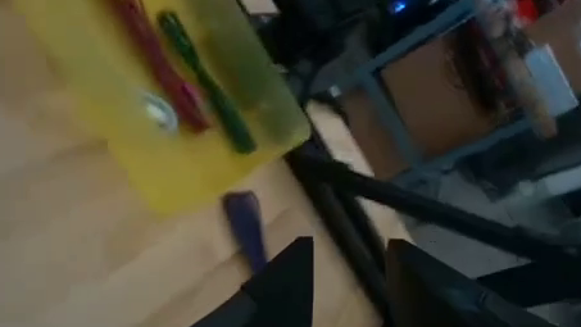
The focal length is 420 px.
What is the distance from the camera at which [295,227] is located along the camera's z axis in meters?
0.471

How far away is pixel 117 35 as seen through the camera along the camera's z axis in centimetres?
40.0

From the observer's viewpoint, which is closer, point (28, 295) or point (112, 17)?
point (28, 295)

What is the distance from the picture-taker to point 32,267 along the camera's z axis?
0.270 m

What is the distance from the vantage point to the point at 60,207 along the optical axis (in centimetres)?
29.9

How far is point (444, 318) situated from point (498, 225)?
39.9cm

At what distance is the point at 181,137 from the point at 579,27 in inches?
84.78

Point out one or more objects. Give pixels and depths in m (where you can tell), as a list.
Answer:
- purple cable [245, 226]
- green cable [207, 81]
- maroon cable [148, 44]
- yellow tray [58, 7]: 0.327 m

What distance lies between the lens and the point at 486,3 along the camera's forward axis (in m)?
1.699

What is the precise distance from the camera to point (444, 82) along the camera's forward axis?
1889mm

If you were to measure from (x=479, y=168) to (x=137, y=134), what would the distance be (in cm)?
251.9

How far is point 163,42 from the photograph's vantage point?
0.438m

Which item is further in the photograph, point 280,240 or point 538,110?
point 538,110

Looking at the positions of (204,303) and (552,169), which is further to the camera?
(552,169)

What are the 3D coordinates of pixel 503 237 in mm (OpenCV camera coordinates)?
(217, 76, 406)

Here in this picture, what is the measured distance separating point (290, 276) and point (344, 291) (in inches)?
17.10

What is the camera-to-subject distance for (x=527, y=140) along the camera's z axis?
2431mm

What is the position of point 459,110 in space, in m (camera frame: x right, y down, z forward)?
(0.789, -0.244, 1.902)
